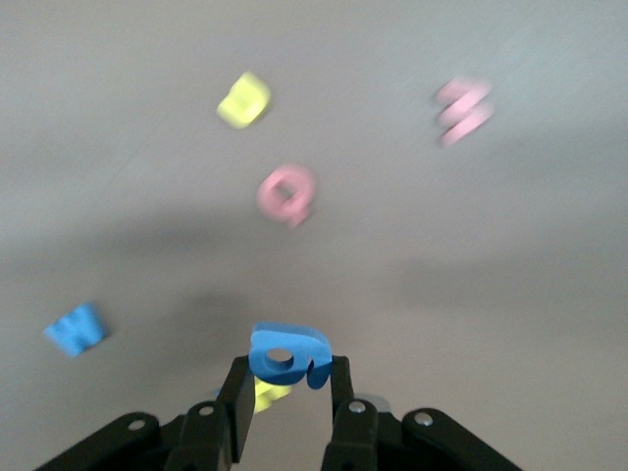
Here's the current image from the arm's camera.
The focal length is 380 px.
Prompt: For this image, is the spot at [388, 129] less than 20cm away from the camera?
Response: nope

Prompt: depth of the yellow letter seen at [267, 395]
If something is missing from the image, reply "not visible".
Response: approx. 29.4cm

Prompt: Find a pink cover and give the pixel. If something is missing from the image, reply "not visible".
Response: not visible

